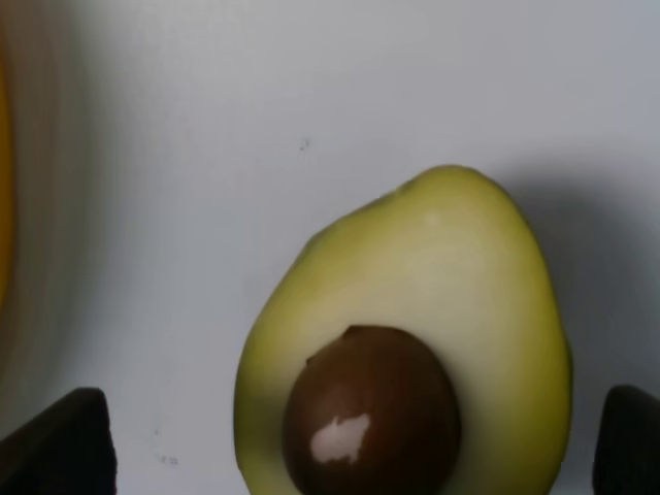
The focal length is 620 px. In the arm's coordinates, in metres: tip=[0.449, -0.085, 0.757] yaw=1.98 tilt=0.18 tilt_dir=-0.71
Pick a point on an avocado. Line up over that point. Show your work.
Avocado: at (413, 351)
Spot straight below the gripper: (352, 411)
Error right in the picture ~ 0.010 m
Error up in the picture ~ 0.018 m
Picture right, in the arm's axes = (cos(yaw), sin(yaw)) = (cos(1.98), sin(1.98)) = (-0.398, 0.917)
Picture up, in the arm's axes = (-sin(yaw), cos(yaw)) = (-0.917, -0.398)
Move = error right * picture right + error up * picture up = 0.010 * (-0.398, 0.917) + 0.018 * (-0.917, -0.398) = (-0.020, 0.002) m
Target = tip + move = (0.449, -0.085) + (-0.020, 0.002) = (0.429, -0.083) m
Distance to move = sqrt((-0.020)**2 + 0.002**2) = 0.02010 m
Lined up before the move (within 0.02 m)? 0.02010 >= 0.02, so no
